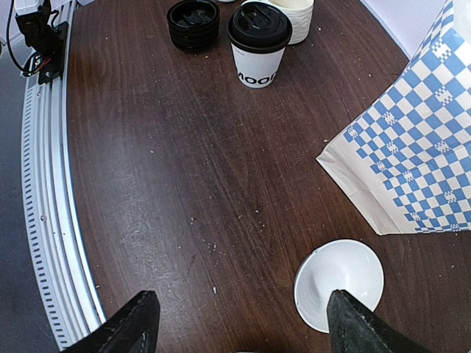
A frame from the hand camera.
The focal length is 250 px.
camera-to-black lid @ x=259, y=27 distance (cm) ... 28
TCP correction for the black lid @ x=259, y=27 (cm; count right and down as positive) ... [2, -15]
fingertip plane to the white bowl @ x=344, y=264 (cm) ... 17
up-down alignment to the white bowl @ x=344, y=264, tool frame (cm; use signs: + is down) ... 15
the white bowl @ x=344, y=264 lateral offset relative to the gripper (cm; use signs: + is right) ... 14
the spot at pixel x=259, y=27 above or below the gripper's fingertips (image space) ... above
